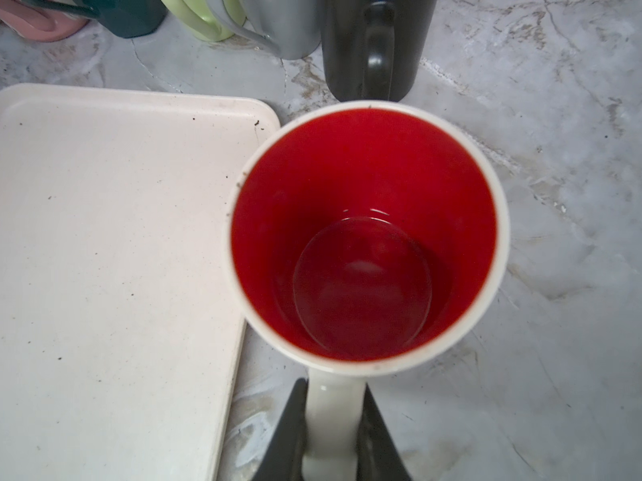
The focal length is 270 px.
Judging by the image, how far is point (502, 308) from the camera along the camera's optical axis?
0.568 ft

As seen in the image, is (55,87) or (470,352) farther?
(55,87)

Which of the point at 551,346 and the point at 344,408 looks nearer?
the point at 344,408

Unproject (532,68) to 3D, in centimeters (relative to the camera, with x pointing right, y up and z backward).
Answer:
(18.1, 13.8, -22.3)

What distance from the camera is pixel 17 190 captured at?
0.757ft

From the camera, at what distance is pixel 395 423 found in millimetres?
161

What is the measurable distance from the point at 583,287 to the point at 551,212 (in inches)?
2.02

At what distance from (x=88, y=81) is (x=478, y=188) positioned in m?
0.348

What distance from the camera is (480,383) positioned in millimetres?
163

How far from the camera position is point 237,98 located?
0.225 meters

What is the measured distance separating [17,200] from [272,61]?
0.778 feet

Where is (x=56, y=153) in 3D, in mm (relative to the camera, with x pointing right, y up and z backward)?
(-225, 69, -238)

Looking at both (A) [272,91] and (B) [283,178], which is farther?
(A) [272,91]

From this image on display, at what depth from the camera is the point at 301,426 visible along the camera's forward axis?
0.067 m

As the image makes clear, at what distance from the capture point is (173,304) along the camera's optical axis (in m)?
0.192

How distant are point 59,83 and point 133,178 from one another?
13.9 centimetres

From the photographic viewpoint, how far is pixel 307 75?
242 mm

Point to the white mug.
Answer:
(362, 233)
